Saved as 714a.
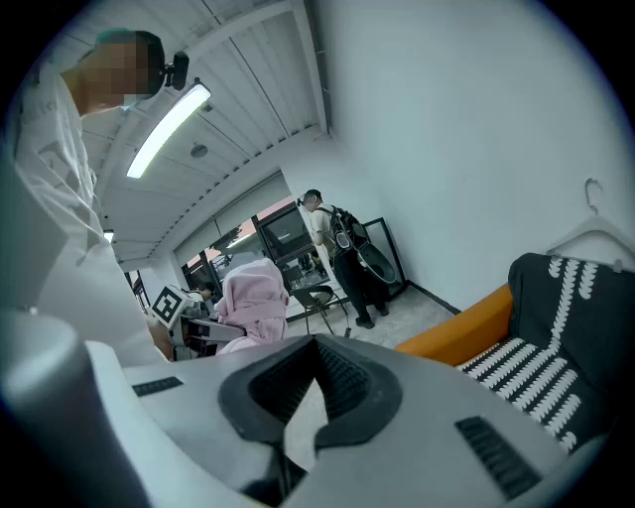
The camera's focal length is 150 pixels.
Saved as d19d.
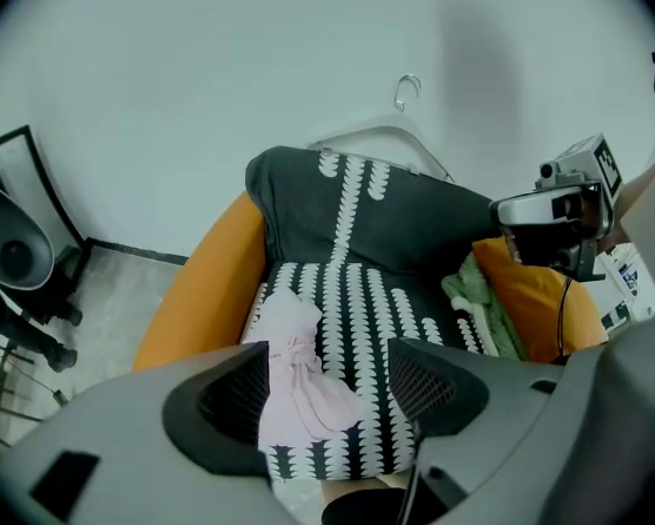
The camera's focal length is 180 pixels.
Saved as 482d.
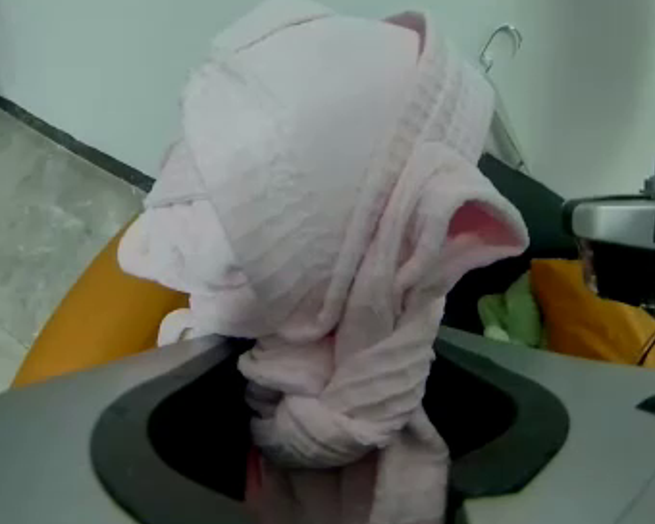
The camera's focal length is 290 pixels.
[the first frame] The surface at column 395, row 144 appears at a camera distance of 0.96 m.
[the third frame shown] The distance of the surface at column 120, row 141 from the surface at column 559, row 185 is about 1.27 m.
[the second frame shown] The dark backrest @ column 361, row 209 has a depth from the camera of 0.46 m.
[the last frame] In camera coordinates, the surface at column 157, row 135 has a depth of 0.72 m.
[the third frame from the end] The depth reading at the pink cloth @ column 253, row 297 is 0.25 m.
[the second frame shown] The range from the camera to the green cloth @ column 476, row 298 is 0.44 m.
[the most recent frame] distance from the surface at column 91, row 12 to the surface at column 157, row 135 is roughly 0.39 m
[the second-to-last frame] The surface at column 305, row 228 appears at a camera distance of 0.49 m.
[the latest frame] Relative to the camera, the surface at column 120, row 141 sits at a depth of 0.77 m.
